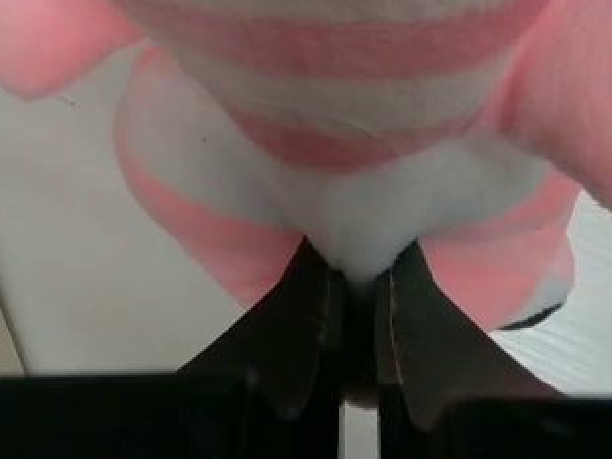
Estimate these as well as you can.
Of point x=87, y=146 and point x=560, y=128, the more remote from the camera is point x=87, y=146.
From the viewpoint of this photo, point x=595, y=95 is 9 cm away.
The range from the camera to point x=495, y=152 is 11 cm.
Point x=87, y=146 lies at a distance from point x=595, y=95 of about 24 cm.
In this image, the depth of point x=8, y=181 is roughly 31 cm.
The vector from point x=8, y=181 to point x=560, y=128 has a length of 27 cm.
